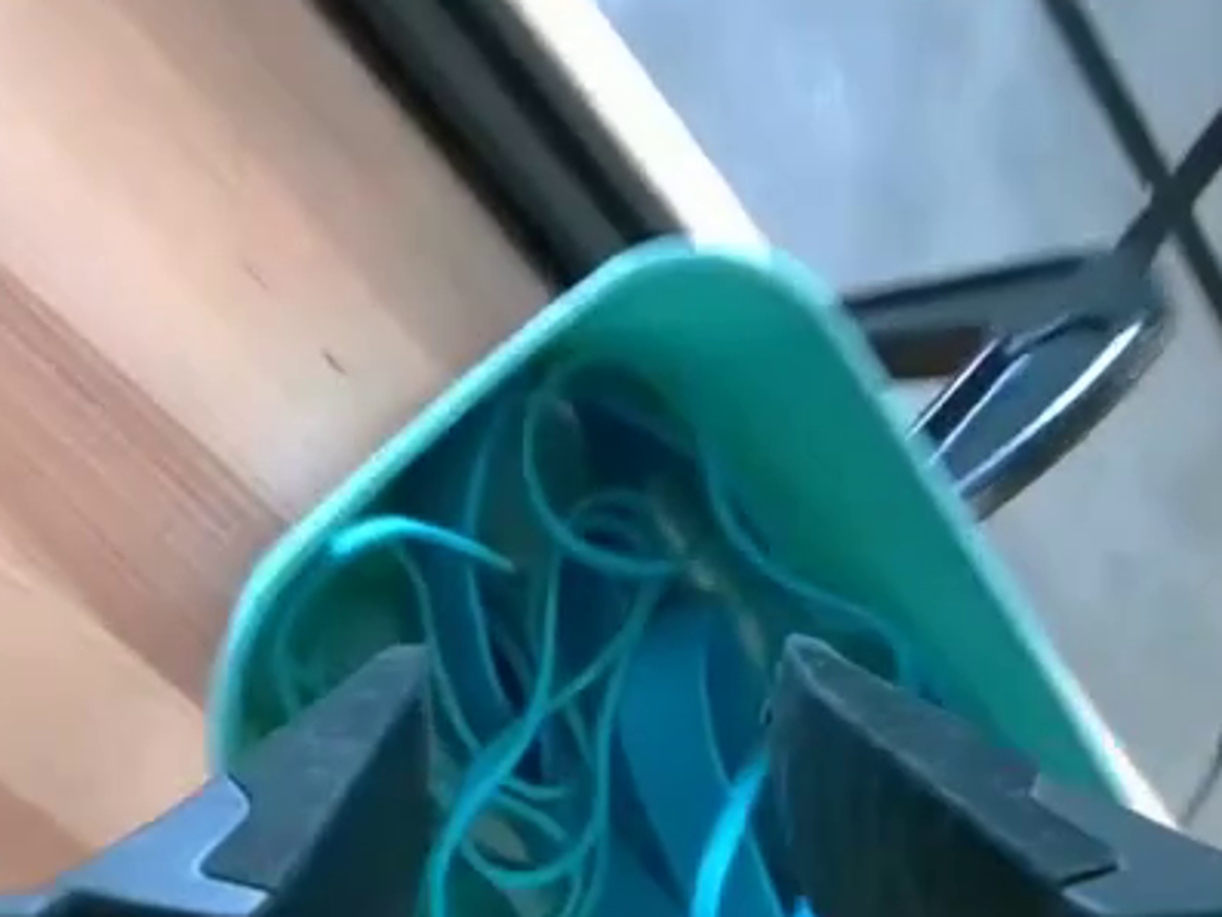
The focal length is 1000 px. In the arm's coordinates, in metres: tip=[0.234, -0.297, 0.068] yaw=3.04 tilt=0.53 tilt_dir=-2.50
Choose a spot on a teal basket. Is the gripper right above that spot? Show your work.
Teal basket: pixel (721, 324)
Where the gripper would land: (456, 631)
Offset right in the image ≈ 0.032 m
Offset up in the image ≈ 0.045 m
Image right, in the arm's axes = (cos(yaw), sin(yaw)) = (cos(3.04), sin(3.04)) = (-0.995, 0.101)
Image up, in the arm's axes = (-sin(yaw), cos(yaw)) = (-0.101, -0.995)
Move = offset right × image right + offset up × image up = 0.032 × (-0.995, 0.101) + 0.045 × (-0.101, -0.995) = (-0.036, -0.042) m
Goal = tip + move = (0.234, -0.297) + (-0.036, -0.042) = (0.198, -0.339) m
Length of the move = √((-0.036)² + (-0.042)²) = 0.055 m
Lined up (within 0.02 m)? 0.055 ≥ 0.02, so no
